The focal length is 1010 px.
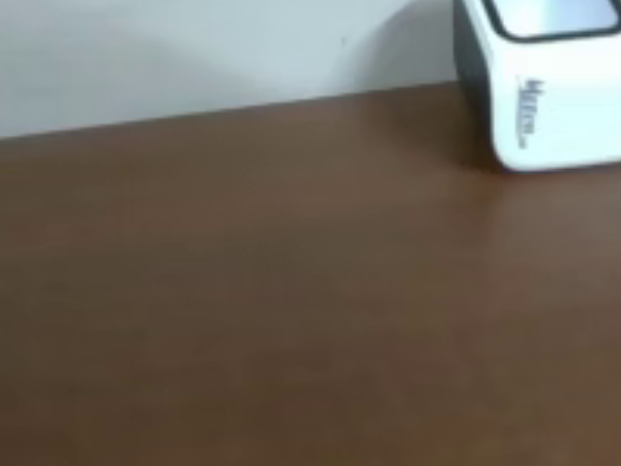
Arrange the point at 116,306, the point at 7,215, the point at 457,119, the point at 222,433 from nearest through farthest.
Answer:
the point at 222,433, the point at 116,306, the point at 7,215, the point at 457,119

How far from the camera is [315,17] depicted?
2.037 ft

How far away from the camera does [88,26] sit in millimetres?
601

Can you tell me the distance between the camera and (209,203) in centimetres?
53.0

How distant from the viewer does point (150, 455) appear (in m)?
0.368

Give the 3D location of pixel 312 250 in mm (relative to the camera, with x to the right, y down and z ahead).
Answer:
(1, 8, 485)

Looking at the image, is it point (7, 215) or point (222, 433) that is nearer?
point (222, 433)

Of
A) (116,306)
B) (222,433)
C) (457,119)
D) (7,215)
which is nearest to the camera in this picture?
(222,433)

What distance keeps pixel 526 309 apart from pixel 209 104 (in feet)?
0.930

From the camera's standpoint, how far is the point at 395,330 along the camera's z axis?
422mm

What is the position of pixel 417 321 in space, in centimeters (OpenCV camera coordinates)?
(4.5, 3.7, 42.8)

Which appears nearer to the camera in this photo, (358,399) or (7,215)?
(358,399)

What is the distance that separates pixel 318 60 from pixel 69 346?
279mm

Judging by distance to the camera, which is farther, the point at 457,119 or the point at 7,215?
the point at 457,119

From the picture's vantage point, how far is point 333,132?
1.960 ft

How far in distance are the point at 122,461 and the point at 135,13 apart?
0.321 metres

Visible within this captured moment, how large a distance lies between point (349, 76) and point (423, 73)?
0.160ft

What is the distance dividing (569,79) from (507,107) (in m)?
0.034

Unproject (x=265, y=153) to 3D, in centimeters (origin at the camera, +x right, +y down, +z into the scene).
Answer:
(-2.6, -4.5, 57.8)

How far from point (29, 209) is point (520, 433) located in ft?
0.983

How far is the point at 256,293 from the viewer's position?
1.487ft

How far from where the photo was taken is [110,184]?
22.07 inches

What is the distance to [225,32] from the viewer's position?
61.7 centimetres
